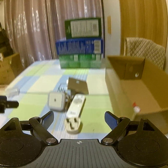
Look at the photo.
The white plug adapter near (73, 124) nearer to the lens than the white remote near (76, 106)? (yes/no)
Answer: yes
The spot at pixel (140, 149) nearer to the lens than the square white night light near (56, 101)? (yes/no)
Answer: yes
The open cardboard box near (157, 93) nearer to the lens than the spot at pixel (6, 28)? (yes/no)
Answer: yes
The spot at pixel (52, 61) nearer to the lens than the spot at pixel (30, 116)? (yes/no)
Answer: no
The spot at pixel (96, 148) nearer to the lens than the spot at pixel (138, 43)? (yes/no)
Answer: yes
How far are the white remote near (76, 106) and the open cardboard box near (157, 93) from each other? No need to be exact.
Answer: approx. 34 centimeters
